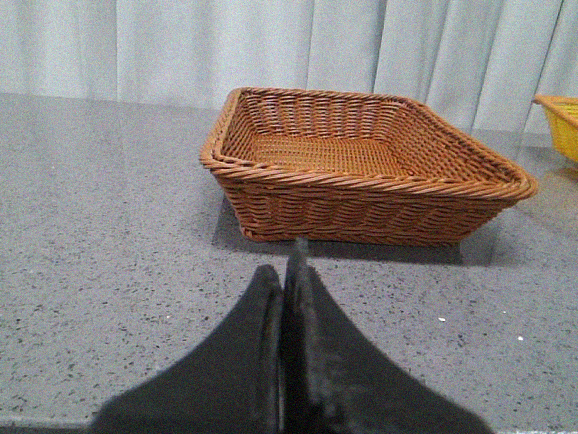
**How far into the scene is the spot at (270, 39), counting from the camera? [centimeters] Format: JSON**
{"result_cm": 72.3}

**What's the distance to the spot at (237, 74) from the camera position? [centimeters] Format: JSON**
{"result_cm": 74.7}

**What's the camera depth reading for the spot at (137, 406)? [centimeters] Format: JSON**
{"result_cm": 5.4}

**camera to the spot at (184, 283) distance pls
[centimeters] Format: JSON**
{"result_cm": 27.9}

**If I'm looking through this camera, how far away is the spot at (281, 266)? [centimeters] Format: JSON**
{"result_cm": 30.5}

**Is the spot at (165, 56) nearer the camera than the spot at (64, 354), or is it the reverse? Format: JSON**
{"result": "spot at (64, 354)"}

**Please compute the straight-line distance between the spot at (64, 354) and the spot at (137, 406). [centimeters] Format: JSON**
{"result_cm": 19.5}

